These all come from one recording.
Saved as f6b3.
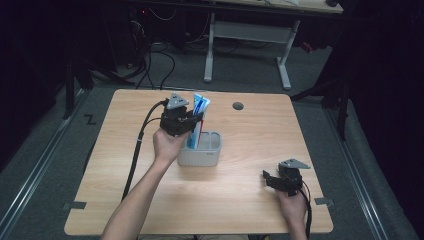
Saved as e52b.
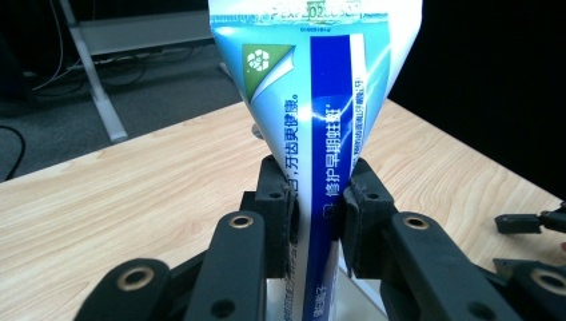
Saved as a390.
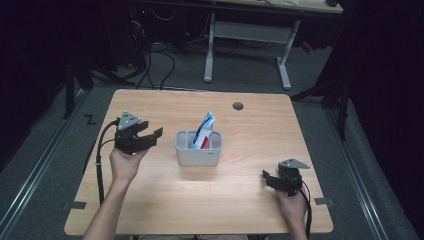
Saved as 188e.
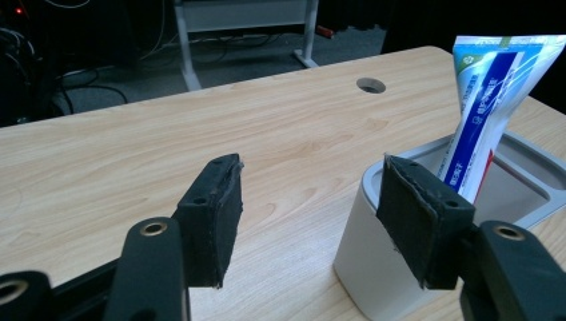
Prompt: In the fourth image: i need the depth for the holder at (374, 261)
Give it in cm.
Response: approximately 19 cm

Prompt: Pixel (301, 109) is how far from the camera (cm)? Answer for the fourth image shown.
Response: approximately 42 cm

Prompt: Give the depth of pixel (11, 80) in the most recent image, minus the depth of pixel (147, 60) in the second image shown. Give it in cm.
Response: -71 cm

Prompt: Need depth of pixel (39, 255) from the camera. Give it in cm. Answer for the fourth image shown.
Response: approximately 25 cm

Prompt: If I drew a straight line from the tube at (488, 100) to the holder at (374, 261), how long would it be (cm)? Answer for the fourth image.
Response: approximately 12 cm

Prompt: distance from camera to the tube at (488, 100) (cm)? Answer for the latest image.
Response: approximately 18 cm

